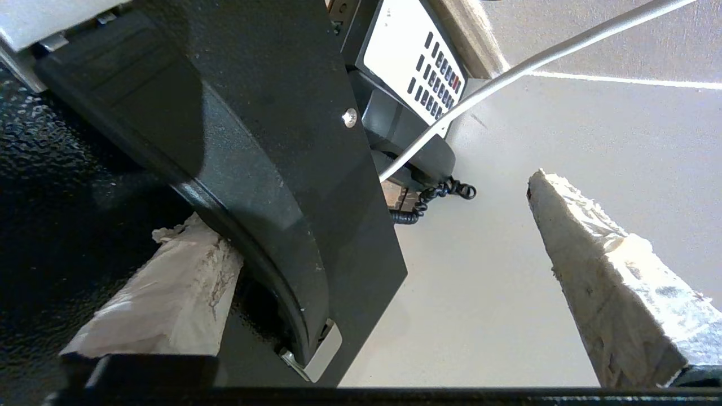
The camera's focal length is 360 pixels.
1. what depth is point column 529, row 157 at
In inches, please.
16.0
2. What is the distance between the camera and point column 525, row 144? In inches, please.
16.3
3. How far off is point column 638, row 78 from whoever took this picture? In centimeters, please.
35.8
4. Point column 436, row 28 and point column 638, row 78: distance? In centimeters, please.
20.7
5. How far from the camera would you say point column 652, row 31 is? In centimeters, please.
29.1
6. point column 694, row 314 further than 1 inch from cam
Yes
